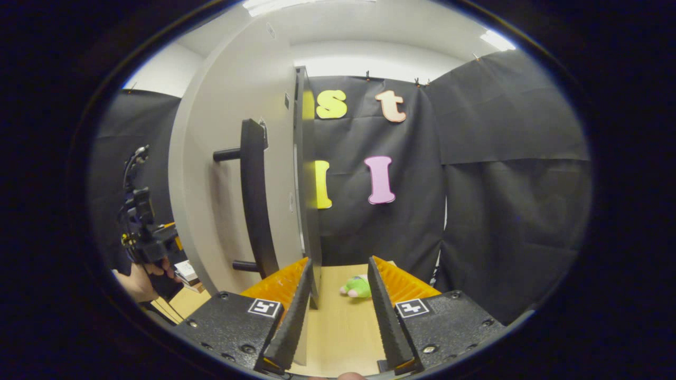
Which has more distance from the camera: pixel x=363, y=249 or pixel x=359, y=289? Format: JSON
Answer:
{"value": "pixel x=363, y=249"}
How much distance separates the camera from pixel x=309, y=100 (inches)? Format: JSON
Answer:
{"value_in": 20.0}
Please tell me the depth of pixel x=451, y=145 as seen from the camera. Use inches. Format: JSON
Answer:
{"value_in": 29.5}
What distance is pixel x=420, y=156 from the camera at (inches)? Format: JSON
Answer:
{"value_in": 34.9}
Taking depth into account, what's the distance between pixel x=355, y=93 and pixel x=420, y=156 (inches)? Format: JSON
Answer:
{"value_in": 23.4}
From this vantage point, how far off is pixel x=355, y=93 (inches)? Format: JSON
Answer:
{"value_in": 34.5}
